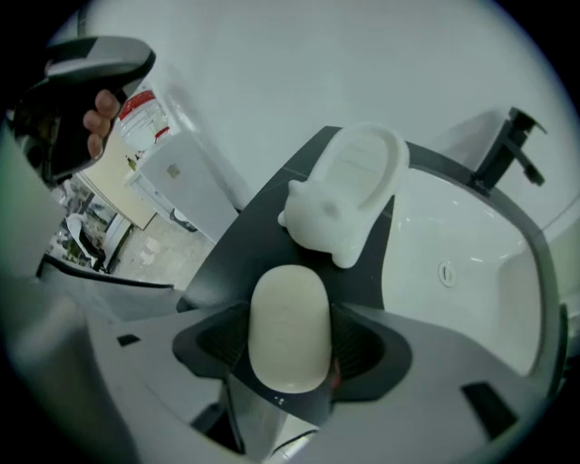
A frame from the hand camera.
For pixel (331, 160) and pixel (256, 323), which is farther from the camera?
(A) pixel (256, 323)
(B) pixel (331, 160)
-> B
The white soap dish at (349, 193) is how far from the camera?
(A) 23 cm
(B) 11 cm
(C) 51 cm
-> B
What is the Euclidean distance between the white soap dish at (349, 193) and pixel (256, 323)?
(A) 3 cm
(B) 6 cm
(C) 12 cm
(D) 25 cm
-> C
